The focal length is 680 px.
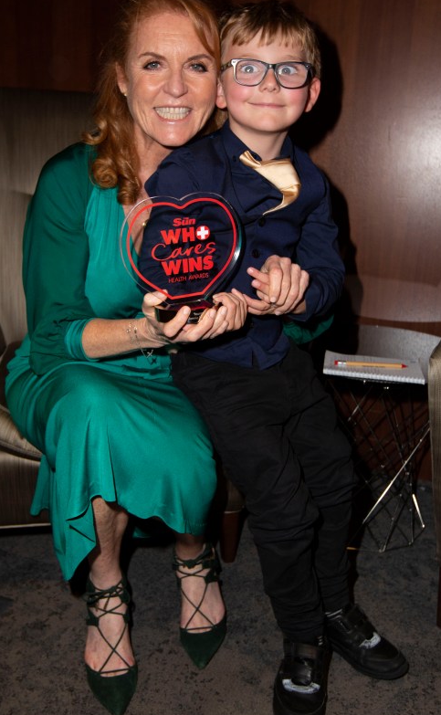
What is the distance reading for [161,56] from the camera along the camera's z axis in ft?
4.47

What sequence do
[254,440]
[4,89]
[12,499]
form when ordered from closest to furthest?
[254,440]
[12,499]
[4,89]

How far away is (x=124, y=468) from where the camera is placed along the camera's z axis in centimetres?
129

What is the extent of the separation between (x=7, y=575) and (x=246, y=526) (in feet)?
2.24

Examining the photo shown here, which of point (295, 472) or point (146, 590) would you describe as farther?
point (146, 590)

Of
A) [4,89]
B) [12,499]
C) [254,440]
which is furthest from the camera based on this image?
[4,89]

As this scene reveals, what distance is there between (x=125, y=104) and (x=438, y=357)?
2.90 feet

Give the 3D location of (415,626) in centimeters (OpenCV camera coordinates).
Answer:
(46, 64, 165)

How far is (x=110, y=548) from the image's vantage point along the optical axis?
1.41m

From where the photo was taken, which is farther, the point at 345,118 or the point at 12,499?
the point at 345,118

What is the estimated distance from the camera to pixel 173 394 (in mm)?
1465

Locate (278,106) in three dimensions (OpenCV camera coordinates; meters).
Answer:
(0.11, -0.49, 1.32)

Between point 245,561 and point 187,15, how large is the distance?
4.44 feet

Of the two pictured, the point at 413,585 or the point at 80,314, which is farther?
the point at 413,585

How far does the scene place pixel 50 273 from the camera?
4.67 ft

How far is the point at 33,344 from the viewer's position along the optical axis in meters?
1.44

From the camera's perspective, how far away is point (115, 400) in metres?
1.29

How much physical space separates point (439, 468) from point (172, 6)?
1120mm

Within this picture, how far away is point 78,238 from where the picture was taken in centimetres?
144

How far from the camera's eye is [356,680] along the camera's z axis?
58.5 inches

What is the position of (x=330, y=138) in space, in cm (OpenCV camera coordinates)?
(34, -68, 208)

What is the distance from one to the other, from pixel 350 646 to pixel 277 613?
0.21 meters

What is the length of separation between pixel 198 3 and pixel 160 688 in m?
1.42
